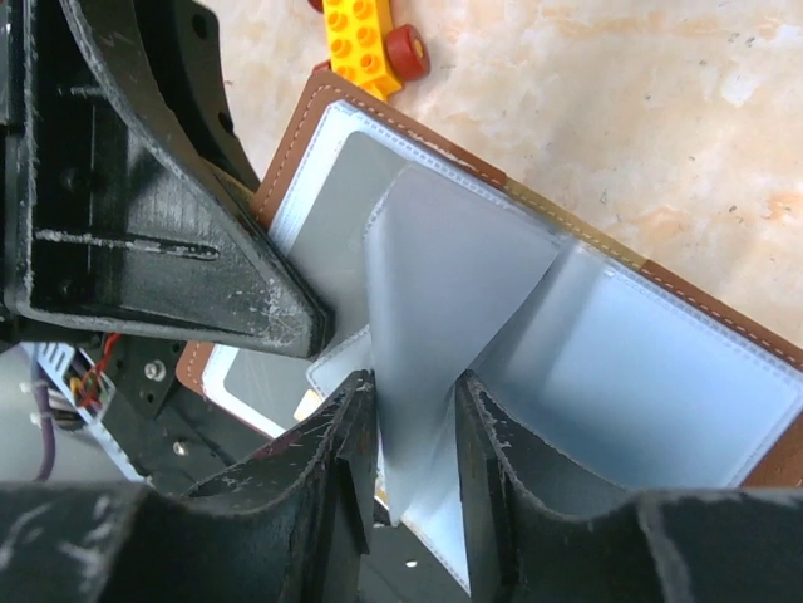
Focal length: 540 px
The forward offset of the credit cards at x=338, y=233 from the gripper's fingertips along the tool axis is 1.0 inches.
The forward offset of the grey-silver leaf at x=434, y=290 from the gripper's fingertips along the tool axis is 0.5 inches.
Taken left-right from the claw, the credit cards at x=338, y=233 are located 0.8 inches left.
